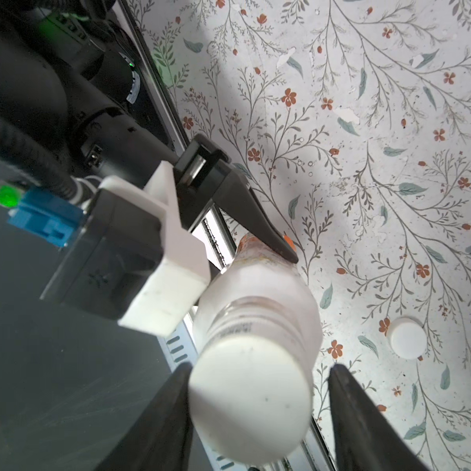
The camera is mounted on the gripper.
**As viewed from the wrist camera, by how much is the bottle seen at (256, 305) above or below the gripper's line? Reply in plain English.**
Move 2.2cm up.

**Compute the lateral displacement of the bottle seen at (256, 305) from the center of the fingertips. Reply in plain English.**
0.3cm left, roughly.

**How far do the arm's fingertips sit from the seemingly tightened cap seen at (250, 397)? Reply in plain English.**
The seemingly tightened cap seen at (250, 397) is 1.8cm away.

**Guess how far the bottle seen at (256, 305) is from the lens. Reply in plain English.**
Depth: 9.7cm.

